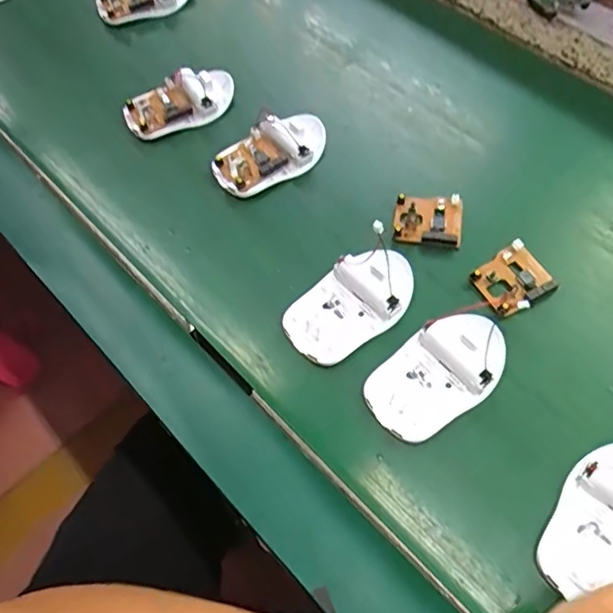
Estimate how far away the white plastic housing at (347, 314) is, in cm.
39.2
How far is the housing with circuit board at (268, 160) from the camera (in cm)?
47.4
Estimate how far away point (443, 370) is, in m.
0.357
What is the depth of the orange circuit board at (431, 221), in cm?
43.6
